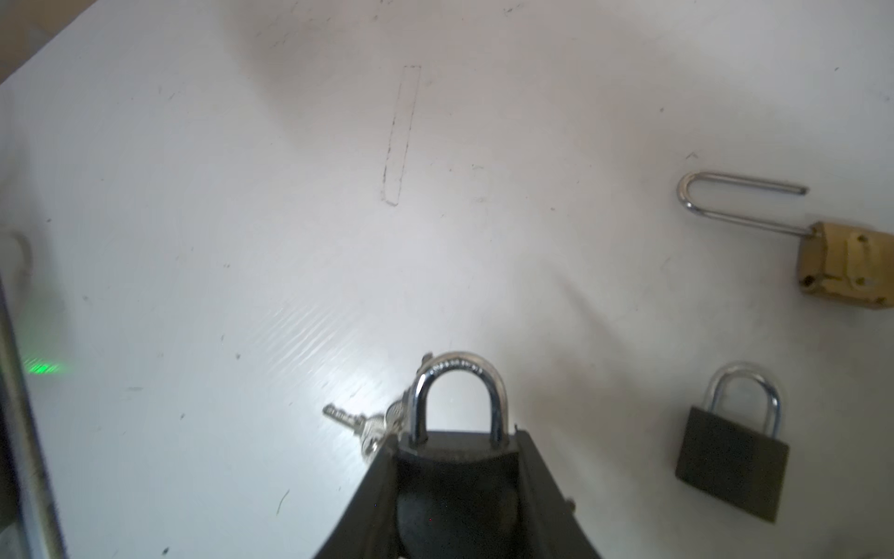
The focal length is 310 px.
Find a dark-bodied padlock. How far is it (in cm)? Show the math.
Position in the image: (731, 462)
Opposite edges: (724, 500), (757, 365)
Size in the image = √((757 - 724)² + (500 - 365)²) = 139 px
Real size ≈ 5.4 cm
Depth = focal length · real size / size in the image = 310 · 5.4 / 139 = 12.0 cm
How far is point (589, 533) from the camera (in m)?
0.13
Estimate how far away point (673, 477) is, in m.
0.13
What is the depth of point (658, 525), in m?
0.13
